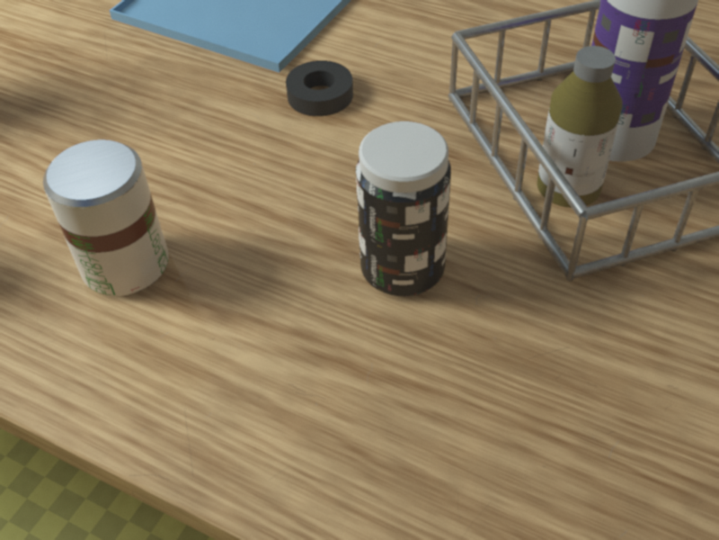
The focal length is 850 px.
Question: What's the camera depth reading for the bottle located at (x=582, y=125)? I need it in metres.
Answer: 0.684 meters.

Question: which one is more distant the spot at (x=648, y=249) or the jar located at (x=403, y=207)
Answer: The spot at (x=648, y=249).

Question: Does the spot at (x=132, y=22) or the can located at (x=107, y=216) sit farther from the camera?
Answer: The spot at (x=132, y=22).

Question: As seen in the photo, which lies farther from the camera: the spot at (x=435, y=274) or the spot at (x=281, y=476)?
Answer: The spot at (x=435, y=274).

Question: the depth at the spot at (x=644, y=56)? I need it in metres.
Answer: 0.704 meters.

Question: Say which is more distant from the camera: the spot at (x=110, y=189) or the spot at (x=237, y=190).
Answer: The spot at (x=237, y=190).

